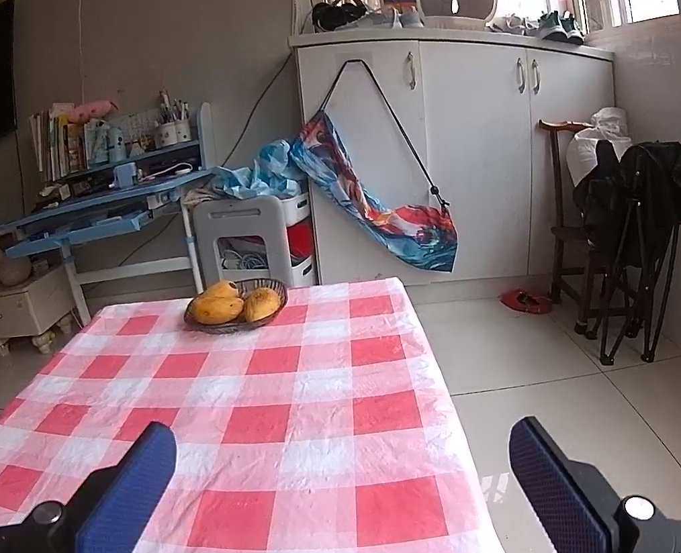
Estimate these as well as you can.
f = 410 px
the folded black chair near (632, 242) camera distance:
0.92m
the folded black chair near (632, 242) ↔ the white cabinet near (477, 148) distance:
0.61m
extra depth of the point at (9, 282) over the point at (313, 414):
0.96m
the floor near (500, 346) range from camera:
1.20m
